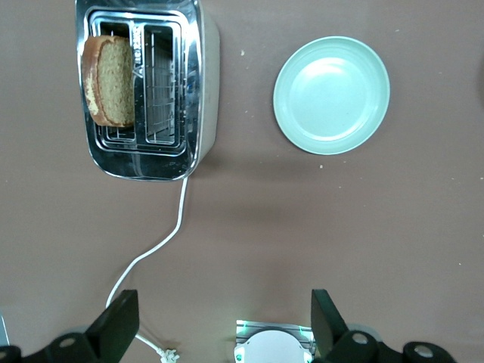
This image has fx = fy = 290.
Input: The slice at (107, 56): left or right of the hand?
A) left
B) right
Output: A
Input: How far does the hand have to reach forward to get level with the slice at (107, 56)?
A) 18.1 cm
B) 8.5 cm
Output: A
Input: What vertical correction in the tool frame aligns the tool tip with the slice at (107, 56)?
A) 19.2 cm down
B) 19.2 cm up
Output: B
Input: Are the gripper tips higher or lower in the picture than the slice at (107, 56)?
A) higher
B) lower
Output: B
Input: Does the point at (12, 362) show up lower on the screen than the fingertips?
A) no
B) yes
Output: B
